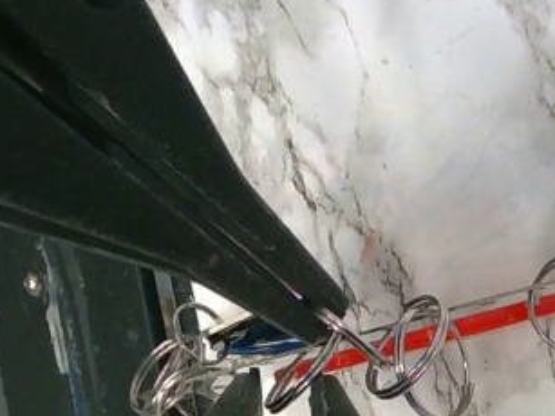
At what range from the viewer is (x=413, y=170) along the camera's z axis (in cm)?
24.4

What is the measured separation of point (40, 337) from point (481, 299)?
0.242m

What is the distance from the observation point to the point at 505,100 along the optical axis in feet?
0.739

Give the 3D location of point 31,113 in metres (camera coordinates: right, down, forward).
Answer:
(-0.032, -0.012, 0.097)

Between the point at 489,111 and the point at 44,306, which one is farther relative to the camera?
the point at 44,306

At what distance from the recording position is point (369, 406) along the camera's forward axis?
251 millimetres

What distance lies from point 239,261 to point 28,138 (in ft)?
0.134

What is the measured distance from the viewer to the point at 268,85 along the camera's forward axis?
28.5 centimetres

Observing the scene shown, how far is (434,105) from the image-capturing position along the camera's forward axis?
241 mm

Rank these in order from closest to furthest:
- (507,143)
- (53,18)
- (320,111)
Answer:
(53,18) < (507,143) < (320,111)

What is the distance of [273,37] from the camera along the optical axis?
28.4cm

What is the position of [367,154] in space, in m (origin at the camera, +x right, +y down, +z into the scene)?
(0.032, -0.019, 0.256)

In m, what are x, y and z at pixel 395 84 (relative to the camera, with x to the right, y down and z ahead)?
(0.041, -0.042, 0.250)

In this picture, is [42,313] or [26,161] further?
[42,313]

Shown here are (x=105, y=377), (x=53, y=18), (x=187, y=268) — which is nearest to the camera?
(x=53, y=18)

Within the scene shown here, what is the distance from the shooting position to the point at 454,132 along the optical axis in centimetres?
23.6

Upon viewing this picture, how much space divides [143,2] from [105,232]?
0.033 m

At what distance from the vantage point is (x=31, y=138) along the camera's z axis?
98 mm

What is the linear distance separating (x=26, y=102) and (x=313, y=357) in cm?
9.1

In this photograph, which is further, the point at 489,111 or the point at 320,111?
the point at 320,111

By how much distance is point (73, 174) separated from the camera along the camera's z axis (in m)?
0.103

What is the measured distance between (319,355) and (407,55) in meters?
0.132
